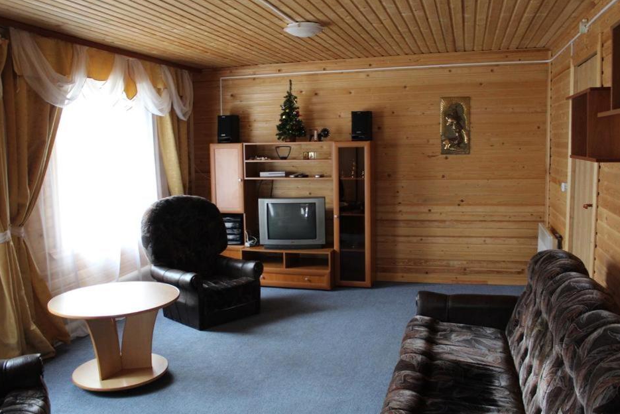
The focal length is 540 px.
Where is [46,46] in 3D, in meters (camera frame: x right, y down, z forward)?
(-2.03, -1.24, 4.13)

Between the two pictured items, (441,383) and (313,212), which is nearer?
(441,383)

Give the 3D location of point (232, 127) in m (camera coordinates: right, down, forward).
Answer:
(-0.87, -0.90, 6.06)

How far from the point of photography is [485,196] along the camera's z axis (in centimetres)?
570

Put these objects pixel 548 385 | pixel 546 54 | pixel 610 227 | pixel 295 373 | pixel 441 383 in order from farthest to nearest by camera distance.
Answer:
1. pixel 546 54
2. pixel 295 373
3. pixel 610 227
4. pixel 441 383
5. pixel 548 385

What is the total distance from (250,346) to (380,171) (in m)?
2.63

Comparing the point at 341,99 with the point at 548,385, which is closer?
the point at 548,385

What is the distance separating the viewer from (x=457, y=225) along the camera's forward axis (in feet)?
19.0

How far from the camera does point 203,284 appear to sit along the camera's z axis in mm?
4716

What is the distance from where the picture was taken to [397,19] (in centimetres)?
403

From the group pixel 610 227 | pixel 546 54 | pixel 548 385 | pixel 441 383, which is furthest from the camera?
pixel 546 54

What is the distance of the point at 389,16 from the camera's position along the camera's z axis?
12.9 feet

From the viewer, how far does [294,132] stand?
19.1ft

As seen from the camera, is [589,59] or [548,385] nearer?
[548,385]

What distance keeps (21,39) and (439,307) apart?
3.45 m

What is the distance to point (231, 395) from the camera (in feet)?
11.0

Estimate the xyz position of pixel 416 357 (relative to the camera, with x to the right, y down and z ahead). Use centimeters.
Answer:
(53, 75, 269)

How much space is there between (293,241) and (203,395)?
2.61 meters

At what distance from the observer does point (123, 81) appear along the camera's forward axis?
5013 mm

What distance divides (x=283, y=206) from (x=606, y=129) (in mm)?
3638

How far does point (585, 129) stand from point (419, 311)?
1.43 metres

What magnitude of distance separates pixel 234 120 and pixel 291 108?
724 mm

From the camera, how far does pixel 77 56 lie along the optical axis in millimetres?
4415
